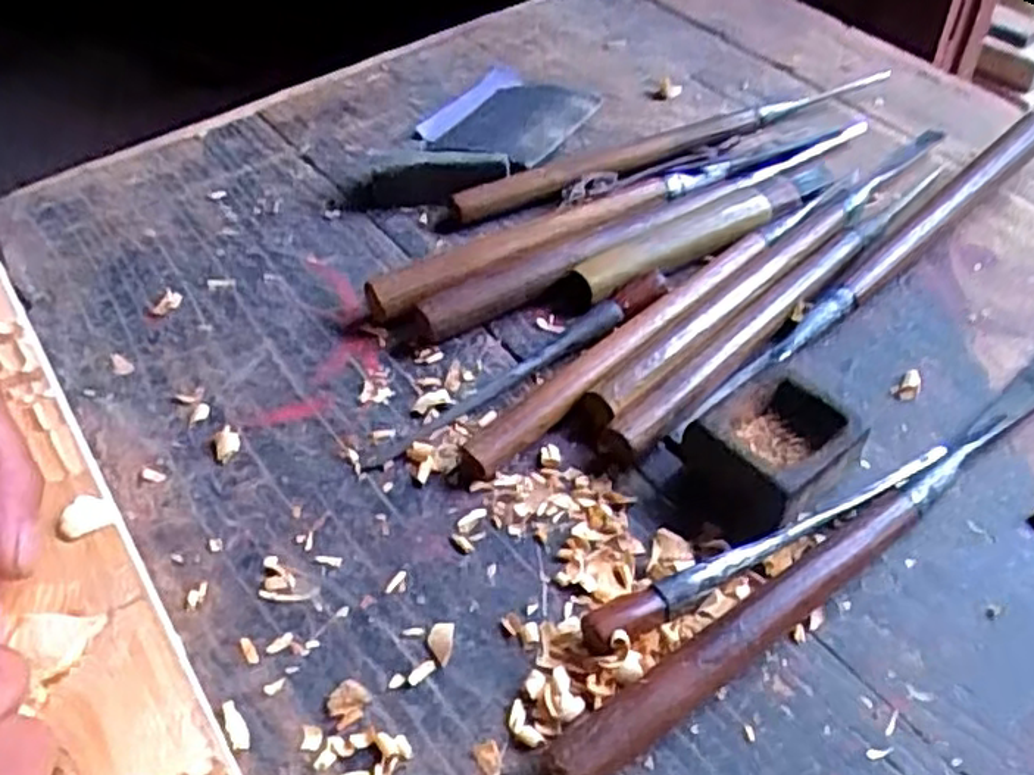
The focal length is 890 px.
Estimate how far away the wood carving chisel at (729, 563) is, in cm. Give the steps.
Edges: (583, 641), (948, 449)
Real span ≈ 13.9 cm
Span in pixels = √((948 − 583)² + (641 − 449)²) = 412 px
Distance from the camera = focal length × real span / span in pixels = 890 × 13.9 / 412 = 30.0 cm
